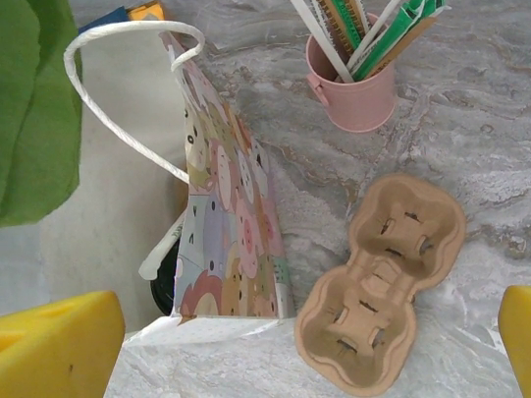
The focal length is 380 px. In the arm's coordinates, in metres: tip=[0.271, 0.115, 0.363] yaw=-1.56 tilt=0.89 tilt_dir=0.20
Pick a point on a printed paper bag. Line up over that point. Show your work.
Printed paper bag: pixel (234, 211)
Where the gripper would land: (386, 326)
Gap right in the picture ≈ -0.092 m
Gap up in the picture ≈ 0.078 m
Picture right, in the arm's axes = (cos(yaw), sin(yaw)) = (cos(-1.56), sin(-1.56)) = (0.011, -1.000)
Picture up, in the arm's axes = (-sin(yaw), cos(yaw)) = (1.000, 0.011)
Move = gap right × picture right + gap up × picture up = -0.092 × (0.011, -1.000) + 0.078 × (1.000, 0.011) = (0.077, 0.093) m
Target = tip + move = (0.271, 0.115) + (0.077, 0.093) = (0.348, 0.208) m
Length of the move = √(0.077² + 0.093²) = 0.121 m
Lined up to begin with (within 0.02 m)? 0.121 ≥ 0.02, so no
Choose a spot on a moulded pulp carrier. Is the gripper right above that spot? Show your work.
Moulded pulp carrier: pixel (383, 272)
Where the gripper would land: (386, 326)
Gap right in the picture ≈ 0.004 m
Gap up in the picture ≈ 0.048 m
Picture right, in the arm's axes = (cos(yaw), sin(yaw)) = (cos(-1.56), sin(-1.56)) = (0.011, -1.000)
Picture up, in the arm's axes = (-sin(yaw), cos(yaw)) = (1.000, 0.011)
Move = gap right × picture right + gap up × picture up = 0.004 × (0.011, -1.000) + 0.048 × (1.000, 0.011) = (0.048, -0.003) m
Target = tip + move = (0.271, 0.115) + (0.048, -0.003) = (0.319, 0.112) m
Length of the move = √(0.048² + (-0.003)²) = 0.048 m
Lined up (within 0.02 m)? 0.048 ≥ 0.02, so no
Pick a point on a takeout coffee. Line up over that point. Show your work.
Takeout coffee: pixel (165, 288)
Where the gripper would land: (386, 326)
Gap right in the picture ≈ -0.184 m
Gap up in the picture ≈ 0.034 m
Picture right, in the arm's axes = (cos(yaw), sin(yaw)) = (cos(-1.56), sin(-1.56)) = (0.011, -1.000)
Picture up, in the arm's axes = (-sin(yaw), cos(yaw)) = (1.000, 0.011)
Move = gap right × picture right + gap up × picture up = -0.184 × (0.011, -1.000) + 0.034 × (1.000, 0.011) = (0.032, 0.184) m
Target = tip + move = (0.271, 0.115) + (0.032, 0.184) = (0.303, 0.299) m
Length of the move = √(0.032² + 0.184²) = 0.187 m
Lined up to begin with (within 0.02 m)? 0.187 ≥ 0.02, so no
